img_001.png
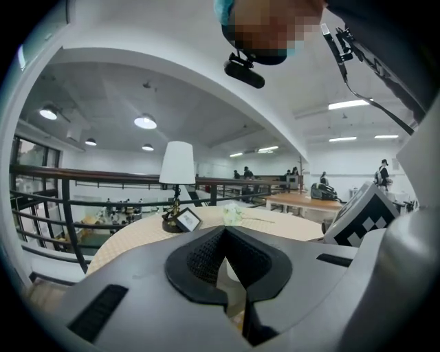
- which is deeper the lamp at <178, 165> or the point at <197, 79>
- The point at <197, 79>
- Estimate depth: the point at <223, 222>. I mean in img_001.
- About 1.7 feet
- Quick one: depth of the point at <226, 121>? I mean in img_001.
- About 11.7 feet
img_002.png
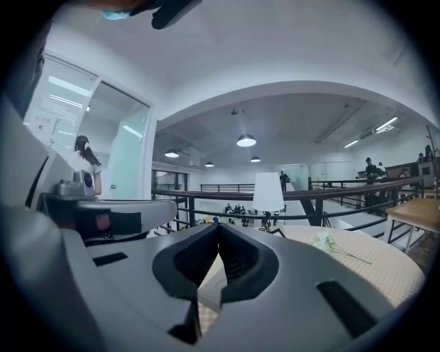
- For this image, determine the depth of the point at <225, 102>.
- About 3.9 feet
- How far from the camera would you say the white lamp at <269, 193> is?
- About 1.4 feet
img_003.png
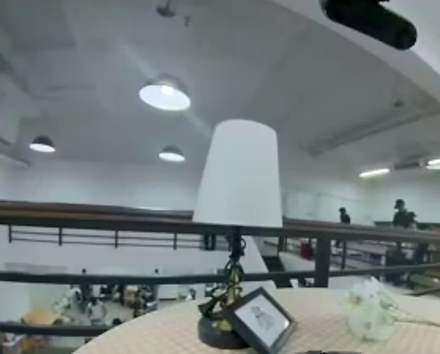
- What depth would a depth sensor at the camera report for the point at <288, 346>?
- About 1.0 feet
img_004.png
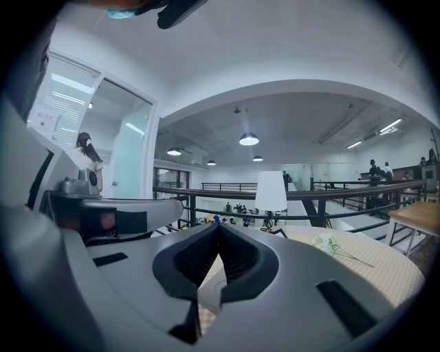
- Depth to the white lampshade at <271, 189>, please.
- About 1.4 feet
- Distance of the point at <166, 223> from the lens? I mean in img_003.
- About 2.6 feet
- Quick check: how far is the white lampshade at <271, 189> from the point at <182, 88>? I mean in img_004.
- About 6.7 feet
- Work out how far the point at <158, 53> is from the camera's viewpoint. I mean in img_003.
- About 10.8 feet
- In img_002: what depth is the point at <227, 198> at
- About 3.2 feet
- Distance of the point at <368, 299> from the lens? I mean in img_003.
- About 1.1 feet
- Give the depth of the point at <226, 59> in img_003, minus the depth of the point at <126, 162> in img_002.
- 7.2 feet
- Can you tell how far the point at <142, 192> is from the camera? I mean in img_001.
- About 13.1 feet
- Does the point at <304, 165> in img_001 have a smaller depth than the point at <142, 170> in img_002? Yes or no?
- No
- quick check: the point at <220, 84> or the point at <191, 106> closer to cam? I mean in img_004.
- The point at <220, 84>
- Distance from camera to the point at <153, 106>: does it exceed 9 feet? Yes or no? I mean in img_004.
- No
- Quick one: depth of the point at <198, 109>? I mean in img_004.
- About 4.3 feet
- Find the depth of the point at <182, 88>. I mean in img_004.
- About 4.6 feet
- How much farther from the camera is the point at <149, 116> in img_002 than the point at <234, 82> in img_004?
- 1.0 feet
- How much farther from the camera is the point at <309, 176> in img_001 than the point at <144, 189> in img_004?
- 10.5 feet
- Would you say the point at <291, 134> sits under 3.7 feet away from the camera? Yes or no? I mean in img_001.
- No
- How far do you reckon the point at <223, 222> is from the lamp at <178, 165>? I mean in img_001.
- About 1.2 feet
